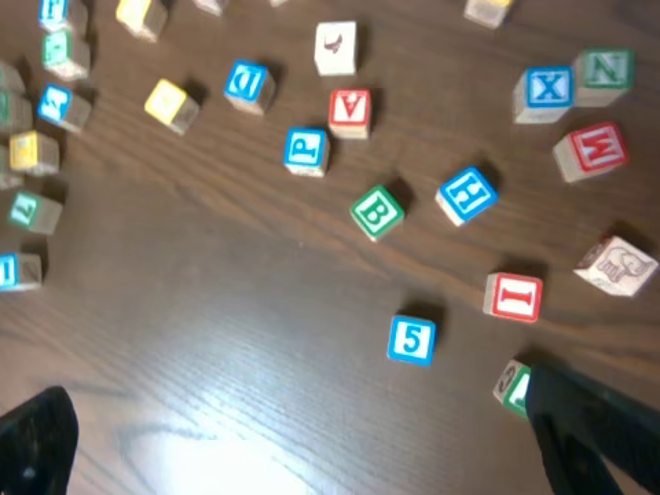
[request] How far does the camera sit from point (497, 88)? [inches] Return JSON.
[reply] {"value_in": 14}
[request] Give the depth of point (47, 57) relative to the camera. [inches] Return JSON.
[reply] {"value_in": 15}
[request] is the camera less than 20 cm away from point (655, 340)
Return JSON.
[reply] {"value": false}
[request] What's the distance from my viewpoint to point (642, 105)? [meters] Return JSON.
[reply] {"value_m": 0.35}
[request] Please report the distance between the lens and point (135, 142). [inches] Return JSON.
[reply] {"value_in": 16}
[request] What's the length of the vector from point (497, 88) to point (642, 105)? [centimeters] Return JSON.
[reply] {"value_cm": 10}
